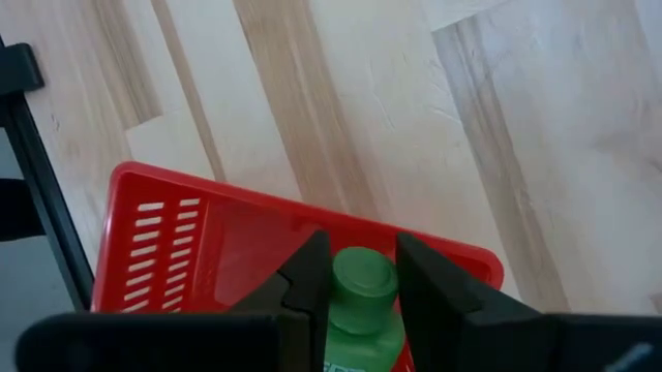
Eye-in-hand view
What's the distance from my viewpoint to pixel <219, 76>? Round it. Estimated at 18 centimetres.
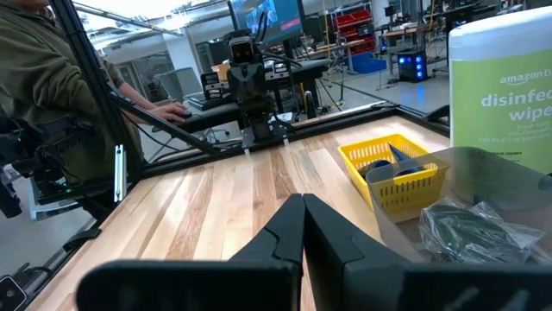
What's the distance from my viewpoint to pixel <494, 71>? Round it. Estimated at 29 centimetres.
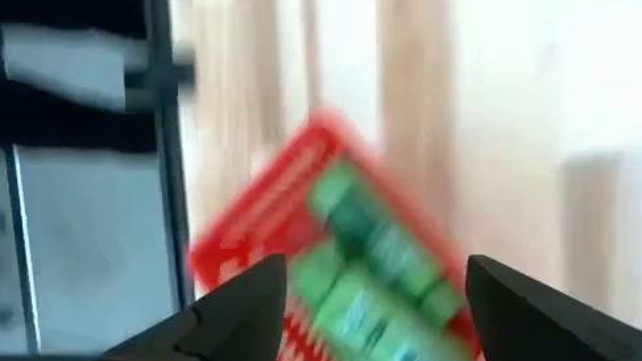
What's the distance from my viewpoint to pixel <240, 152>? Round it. Estimated at 28 centimetres.
